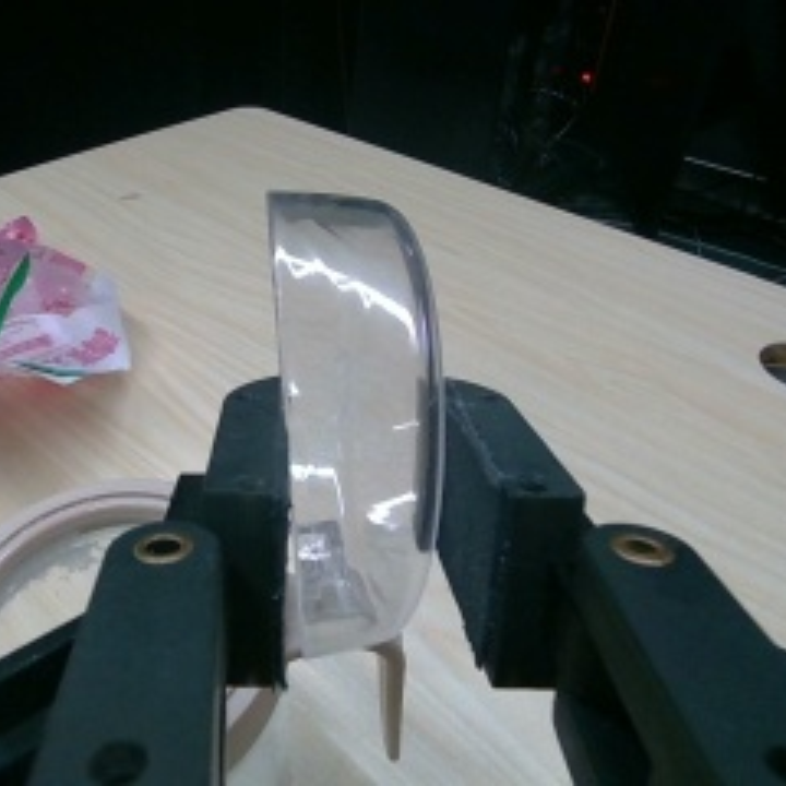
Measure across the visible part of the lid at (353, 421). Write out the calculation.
True span ≈ 2.0 cm
Edges: (287, 424), (441, 418)
Span in the image = √((441 - 287)² + (424 - 418)²) = 154 px
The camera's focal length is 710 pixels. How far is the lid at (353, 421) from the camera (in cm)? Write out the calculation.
Depth = focal length × true span / span in the image = 710 × 2.0 / 154 = 9.2 cm
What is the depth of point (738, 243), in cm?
177.3
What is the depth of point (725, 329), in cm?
40.8
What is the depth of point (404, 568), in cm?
9.0
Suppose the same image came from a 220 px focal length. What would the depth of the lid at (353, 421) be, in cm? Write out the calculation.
Depth = focal length × true span / span in the image = 220 × 2.0 / 154 = 2.9 cm
